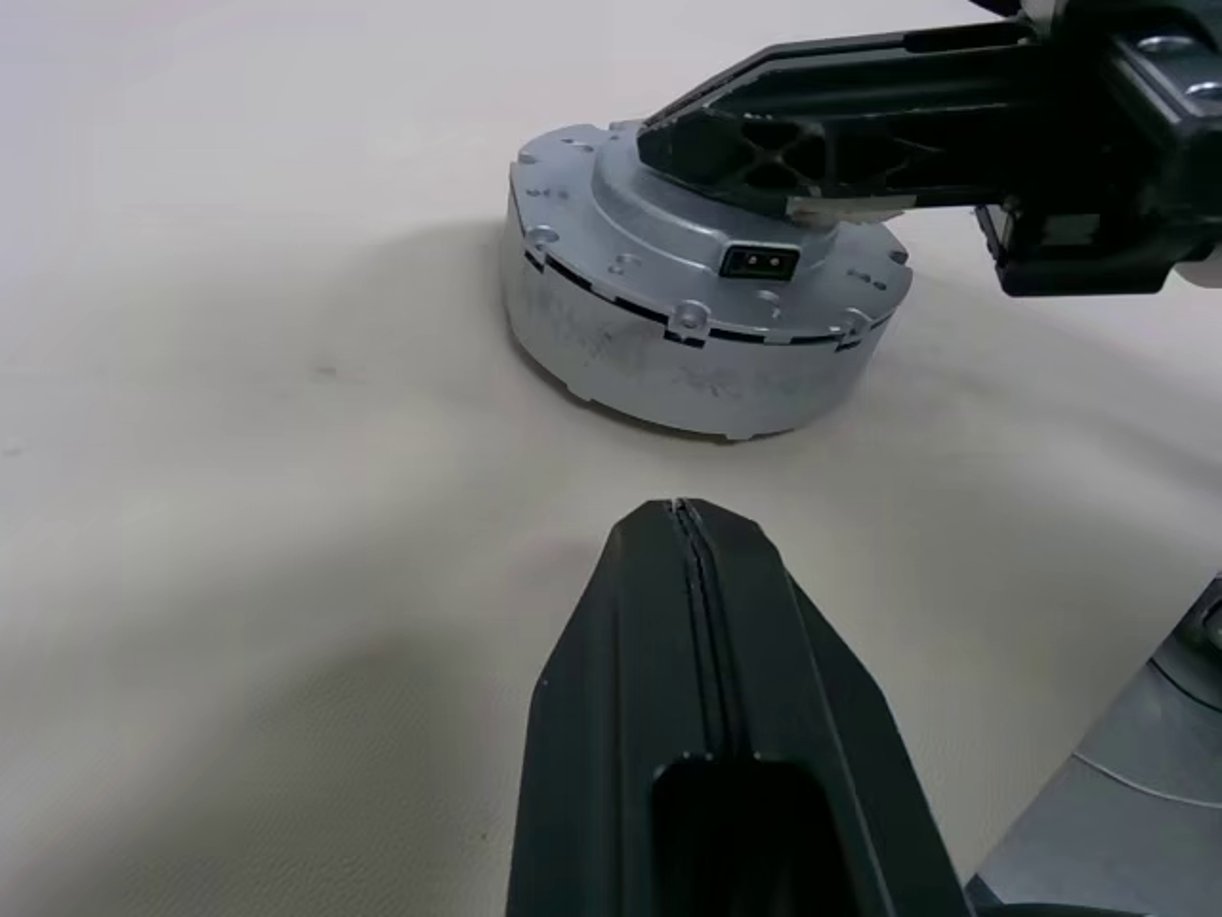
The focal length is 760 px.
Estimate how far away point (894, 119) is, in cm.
12.9
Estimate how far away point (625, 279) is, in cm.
15.4
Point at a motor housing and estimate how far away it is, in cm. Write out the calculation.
Position in the image: (669, 373)
Opposite edges: (629, 415), (720, 203)
Size in pixels = sqrt((720 - 629)^2 + (415 - 203)^2) = 231 px
Actual size ≈ 4.9 cm
Depth = focal length * actual size / size in pixels = 760 * 4.9 / 231 = 16.1 cm
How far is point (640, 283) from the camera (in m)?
0.154
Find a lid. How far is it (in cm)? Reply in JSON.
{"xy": [705, 266], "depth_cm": 15.8}
